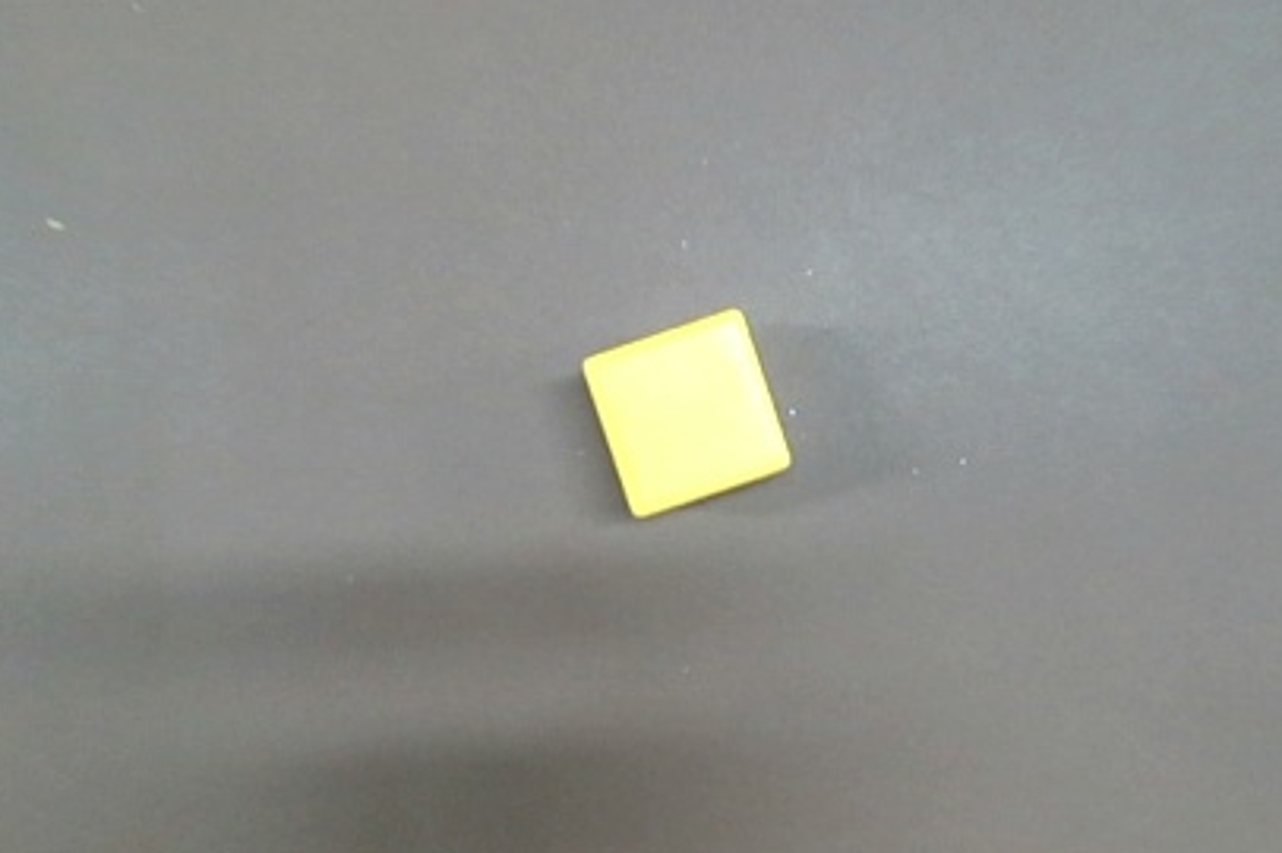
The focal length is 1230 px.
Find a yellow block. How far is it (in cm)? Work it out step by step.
Pixel: (686, 405)
Endpoints: (660, 332), (714, 494)
Size in the image = √((714 - 660)² + (494 - 332)²) = 171 px
Real size ≈ 5.1 cm
Distance = focal length · real size / size in the image = 1230 · 5.1 / 171 = 36.7 cm
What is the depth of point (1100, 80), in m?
0.399
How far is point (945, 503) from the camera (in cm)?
40.5
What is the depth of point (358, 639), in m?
0.411
